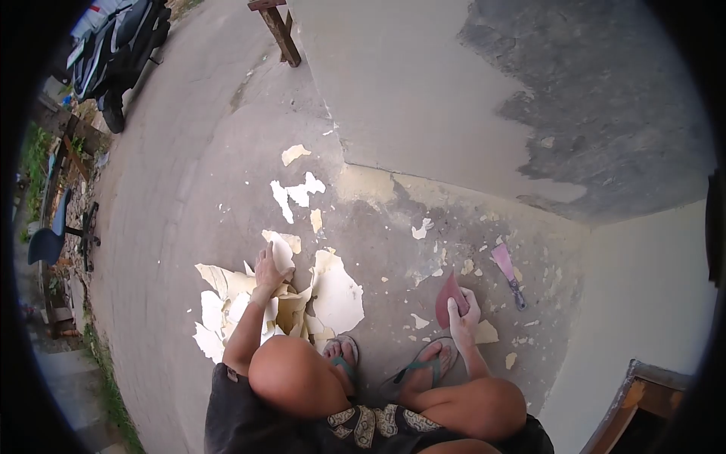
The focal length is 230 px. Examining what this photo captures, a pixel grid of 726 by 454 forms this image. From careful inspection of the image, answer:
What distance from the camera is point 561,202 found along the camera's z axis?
0.455 metres

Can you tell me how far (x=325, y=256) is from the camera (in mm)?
620

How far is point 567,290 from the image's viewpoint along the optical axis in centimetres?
50.3

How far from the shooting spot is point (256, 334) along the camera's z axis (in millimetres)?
403

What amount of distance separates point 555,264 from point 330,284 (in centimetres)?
66.7

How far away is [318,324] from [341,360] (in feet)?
0.385

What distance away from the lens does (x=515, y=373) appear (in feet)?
1.589

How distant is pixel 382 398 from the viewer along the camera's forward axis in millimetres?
527

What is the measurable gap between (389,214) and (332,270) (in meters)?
0.211

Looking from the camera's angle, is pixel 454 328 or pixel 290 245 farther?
pixel 290 245

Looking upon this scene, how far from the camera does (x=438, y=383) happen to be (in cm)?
50.2

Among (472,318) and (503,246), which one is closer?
(472,318)

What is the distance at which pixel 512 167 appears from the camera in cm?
41.0

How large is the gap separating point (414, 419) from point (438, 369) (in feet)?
0.987

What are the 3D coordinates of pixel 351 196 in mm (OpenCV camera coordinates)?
(-50, -88, 641)

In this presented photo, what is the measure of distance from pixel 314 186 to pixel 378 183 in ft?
0.601

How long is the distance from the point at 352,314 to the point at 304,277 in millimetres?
166

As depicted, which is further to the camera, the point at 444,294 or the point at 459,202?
the point at 459,202

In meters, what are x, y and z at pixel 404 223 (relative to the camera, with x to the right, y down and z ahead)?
(0.091, -0.013, 0.607)

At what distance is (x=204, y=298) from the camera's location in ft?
2.120

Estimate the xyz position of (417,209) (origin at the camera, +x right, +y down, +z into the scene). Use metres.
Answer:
(0.128, -0.050, 0.610)
